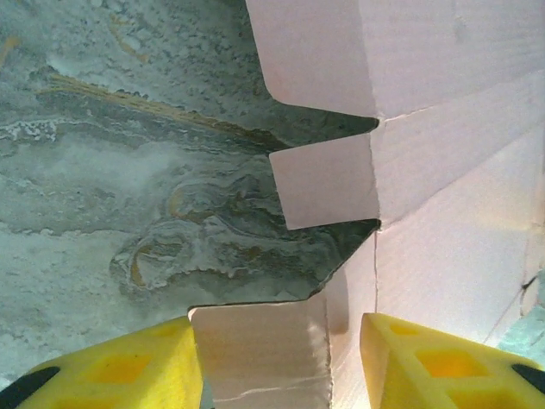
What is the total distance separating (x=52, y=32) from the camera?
0.327 ft

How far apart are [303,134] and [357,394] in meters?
0.10

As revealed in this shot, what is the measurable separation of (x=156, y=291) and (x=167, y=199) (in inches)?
1.33

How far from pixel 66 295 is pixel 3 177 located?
41 millimetres

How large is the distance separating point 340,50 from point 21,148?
97 mm

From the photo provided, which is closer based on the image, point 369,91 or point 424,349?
point 424,349

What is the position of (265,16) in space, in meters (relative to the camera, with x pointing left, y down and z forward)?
(0.002, -0.051, 0.091)

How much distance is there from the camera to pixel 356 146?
103 mm

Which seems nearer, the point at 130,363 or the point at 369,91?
the point at 130,363

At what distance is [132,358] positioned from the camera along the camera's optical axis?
0.232 feet

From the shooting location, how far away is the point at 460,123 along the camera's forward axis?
0.493ft

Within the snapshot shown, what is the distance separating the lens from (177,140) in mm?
121

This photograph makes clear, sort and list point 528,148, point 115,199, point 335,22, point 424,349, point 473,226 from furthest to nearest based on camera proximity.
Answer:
point 528,148, point 473,226, point 115,199, point 335,22, point 424,349

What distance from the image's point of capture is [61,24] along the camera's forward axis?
100 millimetres

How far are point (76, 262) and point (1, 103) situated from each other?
5.1 cm

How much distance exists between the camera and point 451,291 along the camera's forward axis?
176mm

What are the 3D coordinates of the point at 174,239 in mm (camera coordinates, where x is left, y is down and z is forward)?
(36, 13, 125)

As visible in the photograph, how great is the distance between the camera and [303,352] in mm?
86

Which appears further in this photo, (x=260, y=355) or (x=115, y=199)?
(x=115, y=199)

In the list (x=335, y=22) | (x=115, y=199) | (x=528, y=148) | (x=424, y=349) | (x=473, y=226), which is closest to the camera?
(x=424, y=349)

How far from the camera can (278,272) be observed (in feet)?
0.49

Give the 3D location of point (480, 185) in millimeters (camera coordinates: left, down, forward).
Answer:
(-111, -10, 178)
